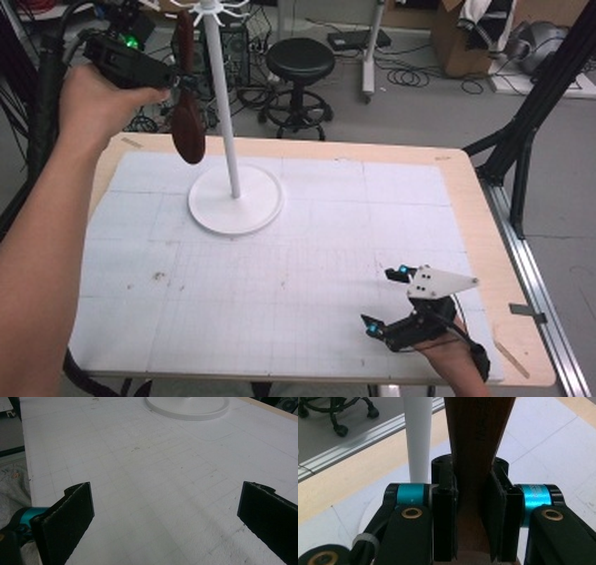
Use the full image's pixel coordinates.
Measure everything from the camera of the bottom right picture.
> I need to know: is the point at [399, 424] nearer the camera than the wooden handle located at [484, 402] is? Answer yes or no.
no
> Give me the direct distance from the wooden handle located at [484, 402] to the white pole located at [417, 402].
10.0 cm
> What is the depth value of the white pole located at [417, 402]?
15.4 cm
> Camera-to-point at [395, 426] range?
135.8 cm
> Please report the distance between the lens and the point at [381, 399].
144.0 cm
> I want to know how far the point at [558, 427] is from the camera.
58.3 cm
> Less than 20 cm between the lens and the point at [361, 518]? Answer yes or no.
no
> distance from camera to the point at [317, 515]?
43.0 cm
